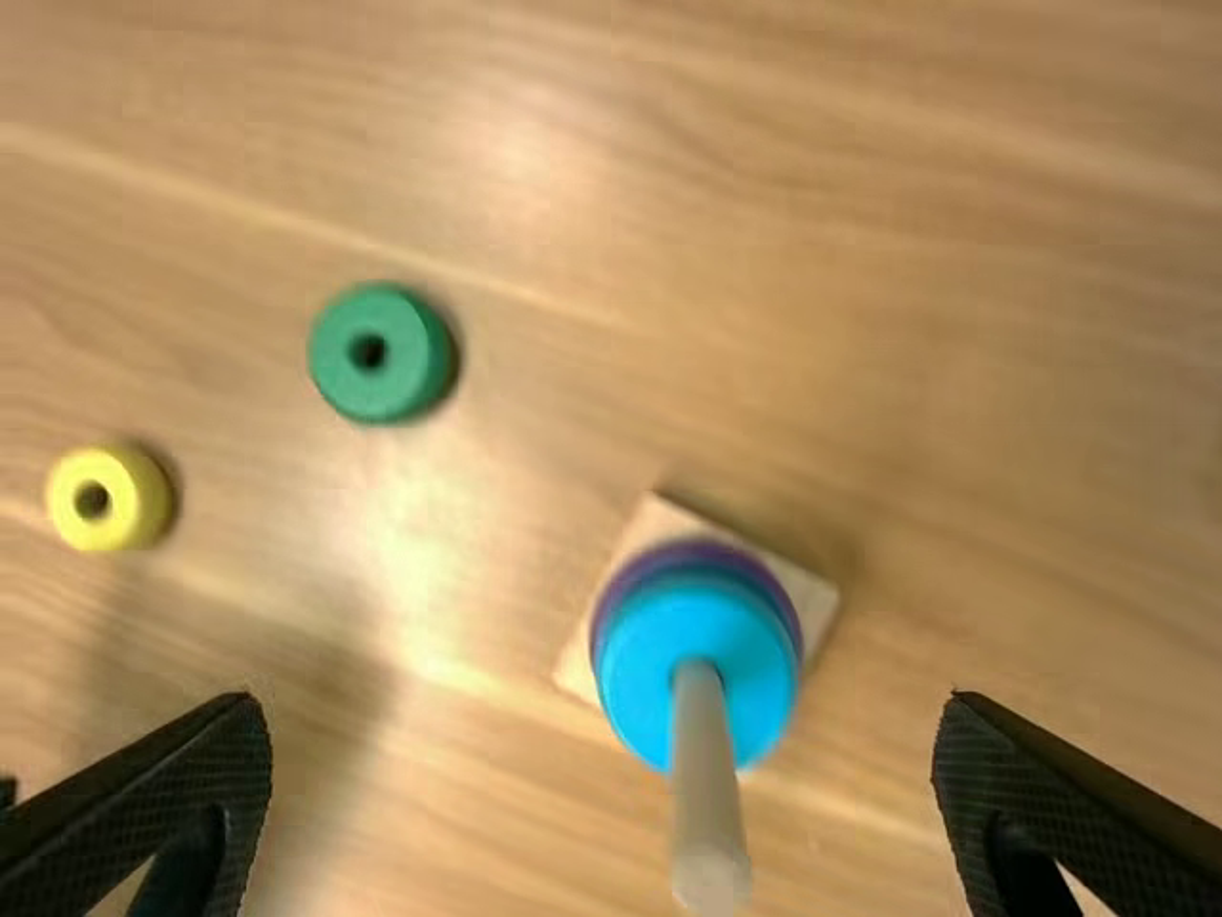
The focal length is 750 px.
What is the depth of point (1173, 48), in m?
0.28
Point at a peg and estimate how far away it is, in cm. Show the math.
Pixel: (701, 767)
Opposite edges: (673, 789), (737, 789)
Apparent size = 737 - 673 = 64 px
Real size ≈ 1.4 cm
Depth = focal length × real size / apparent size = 750 × 1.4 / 64 = 16.4 cm
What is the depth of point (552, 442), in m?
0.31
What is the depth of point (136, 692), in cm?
33.2
